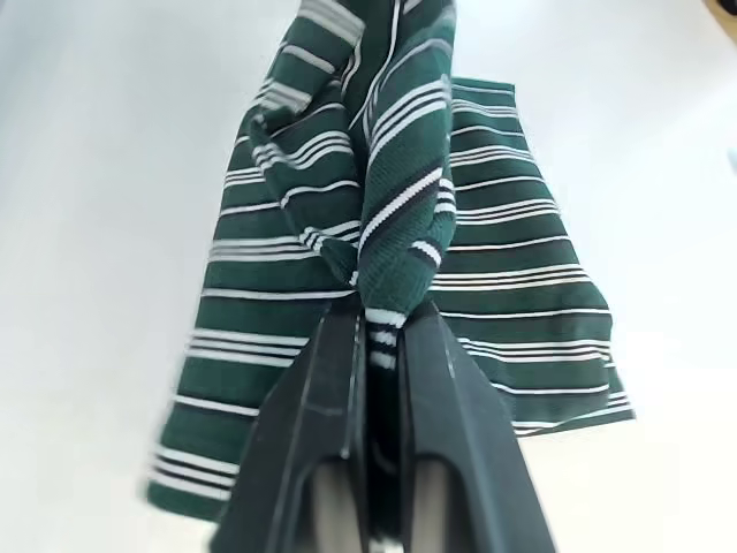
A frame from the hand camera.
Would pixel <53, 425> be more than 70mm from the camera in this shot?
Yes

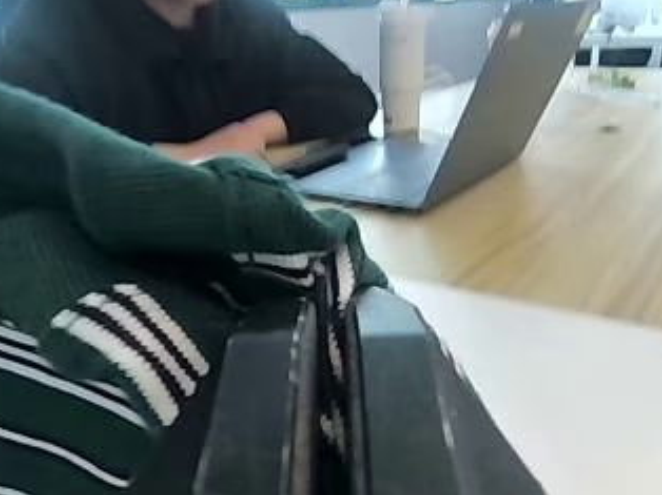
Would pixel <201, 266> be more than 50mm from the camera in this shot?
Yes

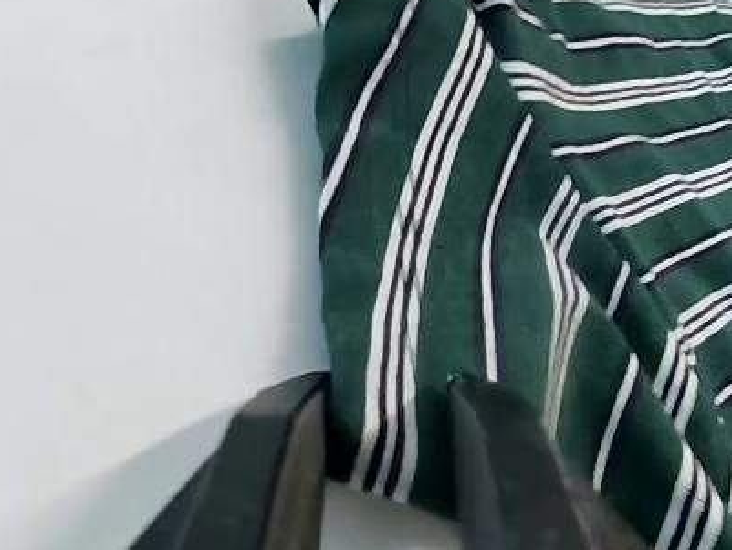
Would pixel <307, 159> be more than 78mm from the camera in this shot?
Yes

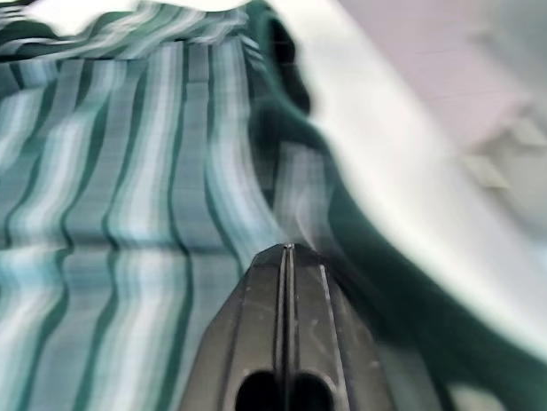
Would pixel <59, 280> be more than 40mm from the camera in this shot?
Yes

